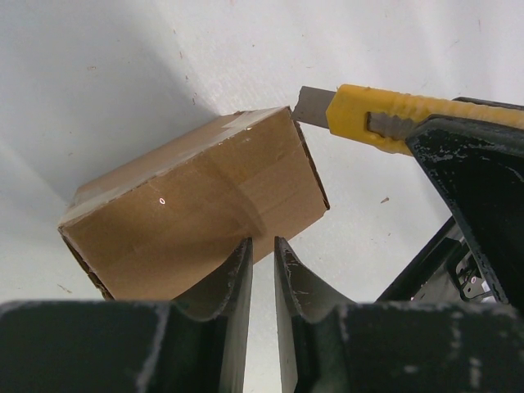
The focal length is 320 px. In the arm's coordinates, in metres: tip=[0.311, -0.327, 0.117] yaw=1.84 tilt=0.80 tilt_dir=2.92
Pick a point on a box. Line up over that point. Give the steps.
Box: at (148, 228)
Spot straight below the gripper: (255, 233)
Error right in the image ≈ -0.049 m
Error up in the image ≈ 0.008 m
Image right, in the arm's axes = (cos(yaw), sin(yaw)) = (cos(1.84), sin(1.84)) = (-0.266, 0.964)
Image up, in the arm's axes = (-sin(yaw), cos(yaw)) = (-0.964, -0.266)
Move = error right · image right + error up · image up = -0.049 · (-0.266, 0.964) + 0.008 · (-0.964, -0.266) = (0.005, -0.049) m
Goal = tip + move = (0.311, -0.327) + (0.005, -0.049) = (0.316, -0.376) m
Distance to move = √(0.005² + (-0.049)²) = 0.049 m
Lined up already (within 0.02 m)? 0.049 ≥ 0.02, so no
